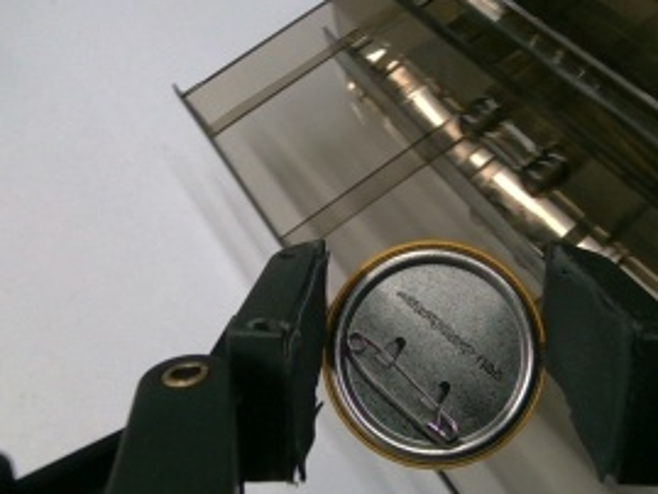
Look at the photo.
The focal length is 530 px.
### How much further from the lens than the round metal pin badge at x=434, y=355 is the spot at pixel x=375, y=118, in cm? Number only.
17.6

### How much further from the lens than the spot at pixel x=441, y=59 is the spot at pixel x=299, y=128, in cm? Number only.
9.7

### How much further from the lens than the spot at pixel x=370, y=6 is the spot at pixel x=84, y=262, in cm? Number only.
6.8

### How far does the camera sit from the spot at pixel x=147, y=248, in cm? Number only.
25.7

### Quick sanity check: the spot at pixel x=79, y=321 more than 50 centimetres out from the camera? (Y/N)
N

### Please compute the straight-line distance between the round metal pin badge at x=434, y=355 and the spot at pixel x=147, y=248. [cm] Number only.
19.9

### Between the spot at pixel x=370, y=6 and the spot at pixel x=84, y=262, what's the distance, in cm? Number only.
17.5

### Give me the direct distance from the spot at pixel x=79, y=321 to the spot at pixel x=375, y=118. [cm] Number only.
16.6

